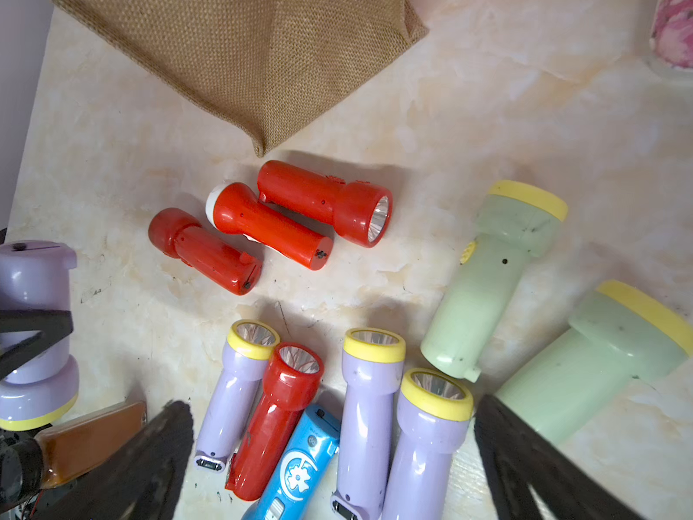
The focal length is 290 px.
How far forward must the end effector still travel before its fingertips come level with the lilac flashlight seen at (374, 347)? Tell me briefly.
3.5 in.
Left or right: where is the lilac flashlight seen at (374, 347) relative to the jaws? Tell me briefly.
Right, that's it.
